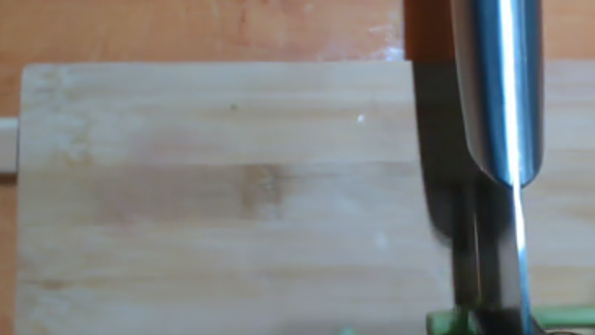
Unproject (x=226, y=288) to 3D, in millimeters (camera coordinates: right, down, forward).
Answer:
(-24, 41, 255)

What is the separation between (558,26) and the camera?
274mm

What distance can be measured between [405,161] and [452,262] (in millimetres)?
39

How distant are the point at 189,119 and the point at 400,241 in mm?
85

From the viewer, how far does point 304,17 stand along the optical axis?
0.281 metres

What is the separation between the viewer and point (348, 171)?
0.256 m

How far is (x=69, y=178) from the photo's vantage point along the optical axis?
262 mm

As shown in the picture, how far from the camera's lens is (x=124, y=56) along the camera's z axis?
284 millimetres

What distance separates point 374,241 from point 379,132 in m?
0.038

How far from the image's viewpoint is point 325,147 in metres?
0.257

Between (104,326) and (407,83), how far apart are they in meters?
0.132

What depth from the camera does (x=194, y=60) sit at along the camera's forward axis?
0.282 meters

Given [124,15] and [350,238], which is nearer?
[350,238]

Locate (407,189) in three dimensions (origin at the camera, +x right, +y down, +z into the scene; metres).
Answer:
(0.038, 0.008, 0.254)

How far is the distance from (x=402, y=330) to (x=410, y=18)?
4.60 inches

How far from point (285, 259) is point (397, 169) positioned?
0.050 metres

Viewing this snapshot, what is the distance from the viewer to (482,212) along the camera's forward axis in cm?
25.1

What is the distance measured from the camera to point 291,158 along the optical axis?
25.8cm

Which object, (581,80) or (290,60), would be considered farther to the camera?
(290,60)

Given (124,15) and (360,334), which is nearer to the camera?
(360,334)

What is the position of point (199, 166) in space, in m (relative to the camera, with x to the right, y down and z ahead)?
(-0.034, 0.000, 0.259)
